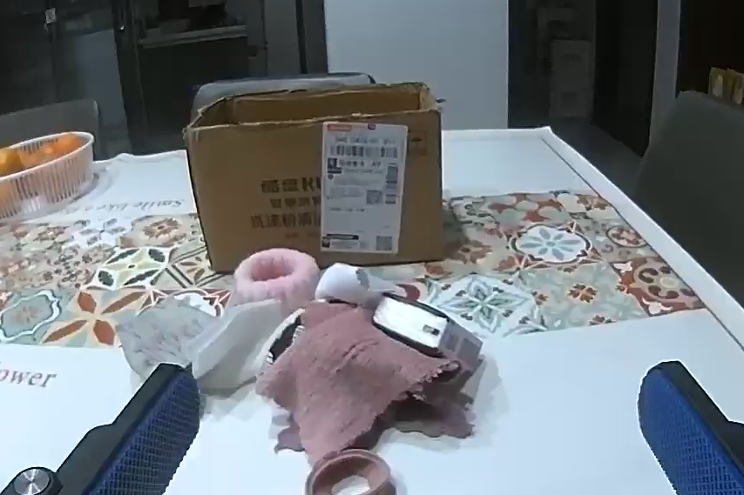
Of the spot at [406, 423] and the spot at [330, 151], the spot at [406, 423] is lower.
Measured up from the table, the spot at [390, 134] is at 131 millimeters.
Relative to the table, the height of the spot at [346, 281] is 78 millimeters.
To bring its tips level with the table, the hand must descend 173 millimeters.
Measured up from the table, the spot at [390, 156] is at 111 millimeters.
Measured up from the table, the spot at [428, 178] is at 88 millimeters.
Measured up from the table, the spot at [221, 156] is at 123 millimeters.
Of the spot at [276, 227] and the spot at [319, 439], the spot at [276, 227] is higher.
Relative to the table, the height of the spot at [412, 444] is 0 millimeters.
